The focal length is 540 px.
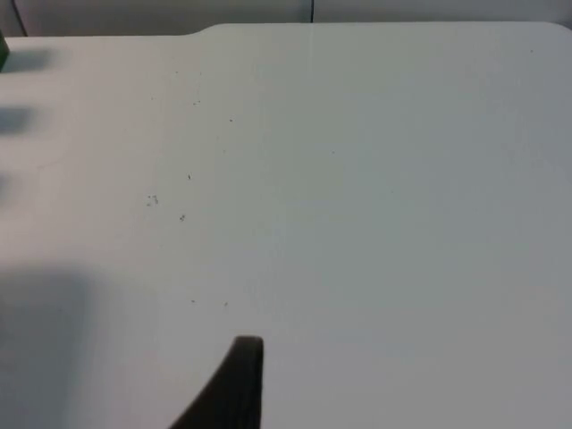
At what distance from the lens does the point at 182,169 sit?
0.56 meters

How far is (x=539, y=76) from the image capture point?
67.2 cm

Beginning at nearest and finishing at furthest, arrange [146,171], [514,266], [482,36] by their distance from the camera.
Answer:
[514,266], [146,171], [482,36]

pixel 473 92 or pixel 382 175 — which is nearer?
pixel 382 175

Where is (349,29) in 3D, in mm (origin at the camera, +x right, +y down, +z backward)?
(87, -271, -739)

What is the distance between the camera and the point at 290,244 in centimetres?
49.2

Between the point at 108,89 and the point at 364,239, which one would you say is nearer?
the point at 364,239

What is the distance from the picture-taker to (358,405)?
0.40 meters

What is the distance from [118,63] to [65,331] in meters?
0.38

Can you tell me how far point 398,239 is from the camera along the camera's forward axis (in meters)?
0.50

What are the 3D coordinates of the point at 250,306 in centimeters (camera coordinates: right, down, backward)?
(-2.8, 6.3, -44.9)

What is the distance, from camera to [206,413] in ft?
0.28

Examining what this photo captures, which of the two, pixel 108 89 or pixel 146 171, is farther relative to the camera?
pixel 108 89

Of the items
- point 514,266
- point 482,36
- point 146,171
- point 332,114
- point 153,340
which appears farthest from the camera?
point 482,36

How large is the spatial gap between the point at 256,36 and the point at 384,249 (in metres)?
0.38

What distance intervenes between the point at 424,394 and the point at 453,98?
0.38 meters

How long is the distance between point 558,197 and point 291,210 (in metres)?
0.26

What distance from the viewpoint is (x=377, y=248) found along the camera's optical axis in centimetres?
49.1

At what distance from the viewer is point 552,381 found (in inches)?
16.11

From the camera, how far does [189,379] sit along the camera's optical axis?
0.41m

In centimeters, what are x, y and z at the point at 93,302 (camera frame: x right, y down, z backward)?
(-15.7, 5.9, -44.9)

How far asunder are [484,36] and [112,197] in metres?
0.53

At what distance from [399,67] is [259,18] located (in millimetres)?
226
